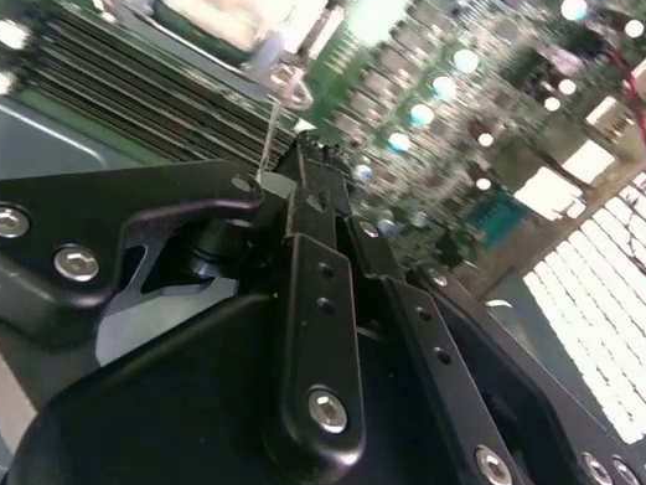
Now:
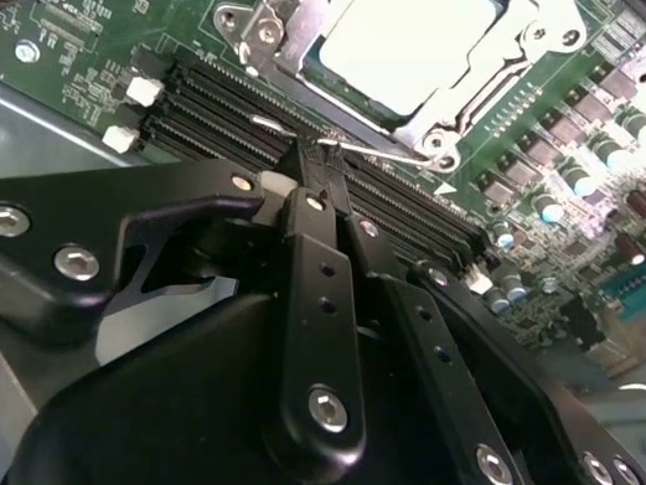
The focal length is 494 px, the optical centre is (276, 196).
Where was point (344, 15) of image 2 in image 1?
out of view
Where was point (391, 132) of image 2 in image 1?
[241, 70]
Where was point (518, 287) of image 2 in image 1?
[386, 219]
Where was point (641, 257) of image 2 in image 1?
[486, 182]
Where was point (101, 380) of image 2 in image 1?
on the gripper
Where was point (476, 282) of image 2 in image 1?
hidden
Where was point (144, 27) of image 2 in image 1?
out of view
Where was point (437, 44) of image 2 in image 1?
out of view
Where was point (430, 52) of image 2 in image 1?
out of view
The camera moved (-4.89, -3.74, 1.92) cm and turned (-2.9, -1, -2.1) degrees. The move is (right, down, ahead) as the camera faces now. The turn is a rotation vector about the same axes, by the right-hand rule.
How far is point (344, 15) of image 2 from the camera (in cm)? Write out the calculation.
In image 1: out of view, so can't triangulate
Depth by eye ~ 14.7 cm
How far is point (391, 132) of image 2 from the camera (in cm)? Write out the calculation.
In image 1: (241, 70)
Lens distortion: small
Corrected for the turn = (241, 70) rotated by (2.9, 1, 2.1) degrees = (254, 42)
Disparity in x = 254 - 391 = -137 px
Pixels from centre = 254 - 276 = -22 px
Depth = (focal length * move right - pixels from centre * move ahead) / disparity = (494 * (-4.89) - (-22) * 1.92) / (-137) = (-2415.66 - (-42.24)) / (-137) = -2373.42 / (-137) = 17.3 cm
